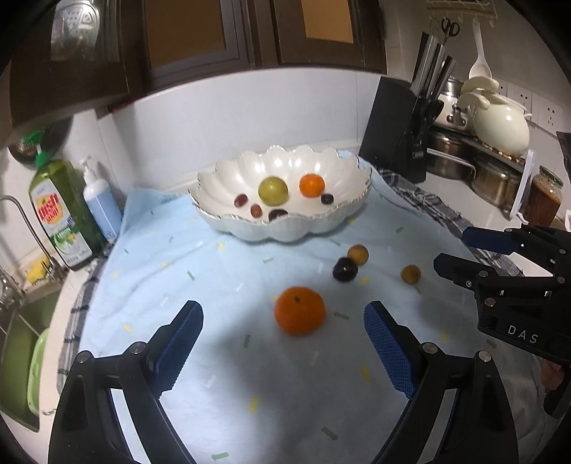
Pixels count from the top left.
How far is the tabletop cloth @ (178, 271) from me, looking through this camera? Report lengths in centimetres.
26.5

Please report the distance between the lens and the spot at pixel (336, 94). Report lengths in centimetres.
41.6

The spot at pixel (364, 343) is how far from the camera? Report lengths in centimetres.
17.2

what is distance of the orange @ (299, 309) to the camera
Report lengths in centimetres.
17.8

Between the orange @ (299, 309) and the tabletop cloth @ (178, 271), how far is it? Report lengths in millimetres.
176

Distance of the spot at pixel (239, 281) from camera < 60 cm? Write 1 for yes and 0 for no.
1

